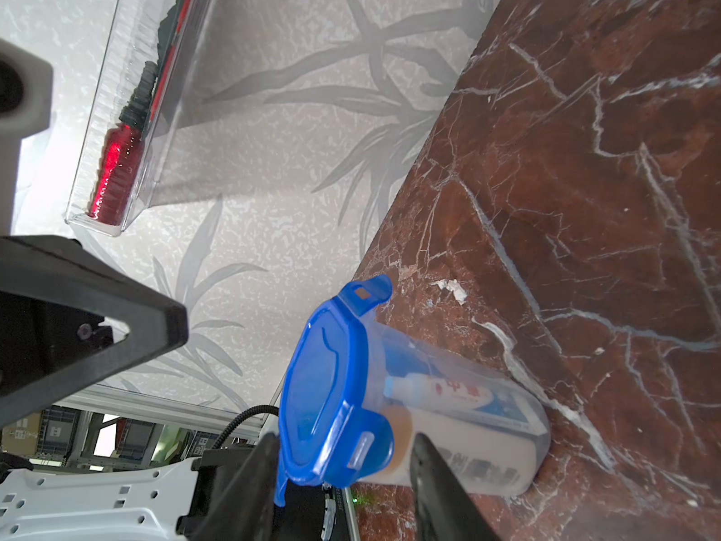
<question>Estimate how much forward motion is left before the fingertips come level with the blue lid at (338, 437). Tell me briefly.</question>
<answer>2.0cm from the fingertips.</answer>
<question>By how much, and which way, is the blue lid off to the side of the gripper? Tell me briefly.</question>
<answer>Estimate: 0.2cm to the left.</answer>
